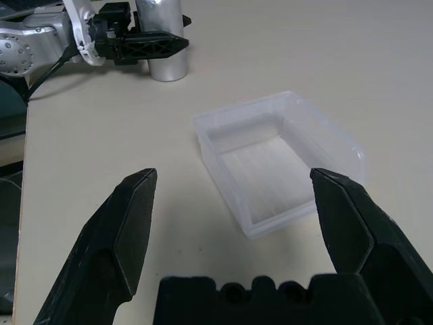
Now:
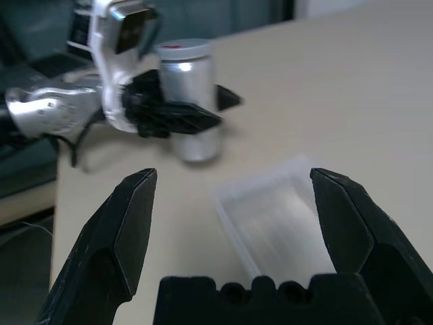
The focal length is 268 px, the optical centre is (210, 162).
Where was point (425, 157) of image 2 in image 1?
[403, 104]
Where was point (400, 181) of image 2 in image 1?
[379, 125]
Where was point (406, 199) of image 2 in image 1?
[383, 140]
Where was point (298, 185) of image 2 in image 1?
[281, 123]
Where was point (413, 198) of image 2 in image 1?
[389, 140]
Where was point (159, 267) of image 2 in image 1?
hidden
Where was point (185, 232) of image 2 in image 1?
[164, 164]
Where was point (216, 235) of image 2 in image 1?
[196, 167]
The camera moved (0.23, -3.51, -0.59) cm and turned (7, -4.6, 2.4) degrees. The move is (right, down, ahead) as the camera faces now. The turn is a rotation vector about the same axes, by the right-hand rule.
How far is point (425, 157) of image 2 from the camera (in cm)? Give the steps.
Same point in image 1: (403, 104)
Lens distortion: small
Corrected for the turn = (403, 104) rotated by (-7, 4.6, -2.4) degrees = (431, 126)
Parallax in y = 126 - 157 = -31 px
Pixels from centre = 126 - 162 = -36 px
Depth = (focal length * move down - pixels from centre * move ahead) / parallax = (268 * (-3.51) - (-36) * (-0.59)) / (-31) = (-940.68 - 21.24) / (-31) = -961.92 / (-31) = 31.0 cm
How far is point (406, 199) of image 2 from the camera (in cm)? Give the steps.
Same point in image 1: (383, 140)
Lens distortion: too large to triangulate
Depth by eye ~ 26.4 cm
